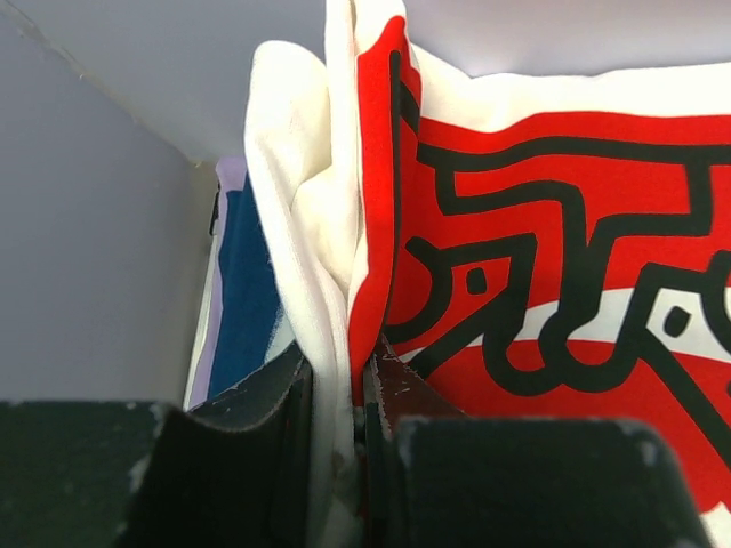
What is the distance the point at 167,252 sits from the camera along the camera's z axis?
10.60 inches

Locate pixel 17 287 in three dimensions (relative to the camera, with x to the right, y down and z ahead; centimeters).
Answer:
(-14.3, 0.4, 18.3)

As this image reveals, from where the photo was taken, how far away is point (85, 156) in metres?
0.21

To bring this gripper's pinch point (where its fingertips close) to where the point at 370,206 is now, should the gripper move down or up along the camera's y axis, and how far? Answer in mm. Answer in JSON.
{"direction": "up", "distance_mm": 37}

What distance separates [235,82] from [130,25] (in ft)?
0.15

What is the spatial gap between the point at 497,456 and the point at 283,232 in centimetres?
9.0

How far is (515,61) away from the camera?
0.17 metres

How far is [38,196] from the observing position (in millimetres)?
189

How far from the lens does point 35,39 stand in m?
0.18

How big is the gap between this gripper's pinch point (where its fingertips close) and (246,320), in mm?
74

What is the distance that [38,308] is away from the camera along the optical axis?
0.19 metres

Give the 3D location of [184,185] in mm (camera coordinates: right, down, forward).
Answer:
(-113, -58, 281)

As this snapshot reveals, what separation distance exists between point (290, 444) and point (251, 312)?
137mm

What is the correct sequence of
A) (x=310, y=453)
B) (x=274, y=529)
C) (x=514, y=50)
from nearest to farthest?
(x=274, y=529) < (x=310, y=453) < (x=514, y=50)

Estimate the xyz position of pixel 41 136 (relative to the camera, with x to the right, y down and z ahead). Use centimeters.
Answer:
(-13.7, -6.0, 18.9)

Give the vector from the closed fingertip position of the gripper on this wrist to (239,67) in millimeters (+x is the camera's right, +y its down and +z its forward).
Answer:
(-47, -107, 40)

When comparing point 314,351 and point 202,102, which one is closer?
point 314,351

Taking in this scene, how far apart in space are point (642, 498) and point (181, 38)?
0.661 ft

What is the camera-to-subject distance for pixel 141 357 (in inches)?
9.96

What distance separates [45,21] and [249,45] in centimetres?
8.2

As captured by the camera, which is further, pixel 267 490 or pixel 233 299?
pixel 233 299

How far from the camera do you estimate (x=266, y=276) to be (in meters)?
0.20

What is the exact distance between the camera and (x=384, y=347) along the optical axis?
11.6 cm

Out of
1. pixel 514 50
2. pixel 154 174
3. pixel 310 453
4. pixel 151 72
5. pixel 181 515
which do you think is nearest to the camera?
pixel 181 515

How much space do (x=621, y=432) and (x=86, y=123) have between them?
0.812 feet

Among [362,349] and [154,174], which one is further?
[154,174]

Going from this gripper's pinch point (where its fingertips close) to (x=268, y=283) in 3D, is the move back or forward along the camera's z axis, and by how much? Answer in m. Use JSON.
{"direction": "forward", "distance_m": 0.054}
